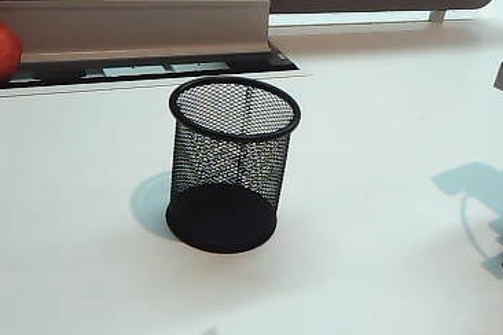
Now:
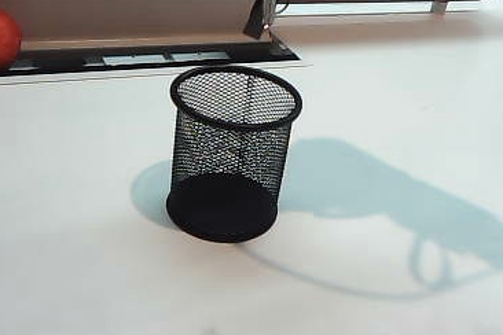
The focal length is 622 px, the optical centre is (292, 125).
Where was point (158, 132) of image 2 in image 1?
[158, 143]
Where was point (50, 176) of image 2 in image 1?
[50, 187]
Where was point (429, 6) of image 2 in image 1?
[427, 15]
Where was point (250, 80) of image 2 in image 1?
[249, 91]
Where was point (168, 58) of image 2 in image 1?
[168, 69]
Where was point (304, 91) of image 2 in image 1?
[303, 101]
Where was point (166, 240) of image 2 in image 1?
[166, 251]
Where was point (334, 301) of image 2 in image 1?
[334, 310]
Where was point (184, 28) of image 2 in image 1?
[184, 38]
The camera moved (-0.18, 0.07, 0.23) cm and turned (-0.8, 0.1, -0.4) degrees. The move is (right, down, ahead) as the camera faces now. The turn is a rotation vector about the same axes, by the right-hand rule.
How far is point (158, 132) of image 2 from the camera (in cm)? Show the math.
Match in image 1: (158, 143)
Lens distortion: small
Without the rotation = (158, 143) rotated by (0.8, -0.1, 0.4) degrees = (157, 133)
Disparity in x = 157 - 158 = -1 px, too small to triangulate
Estimated depth ≈ 55.7 cm
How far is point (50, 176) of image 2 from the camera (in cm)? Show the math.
Match in image 1: (50, 187)
Lens distortion: small
Without the rotation = (50, 187) rotated by (0.8, -0.1, 0.4) degrees = (49, 177)
Disparity in x = 49 - 50 = -1 px, too small to triangulate
Estimated depth ≈ 47.9 cm
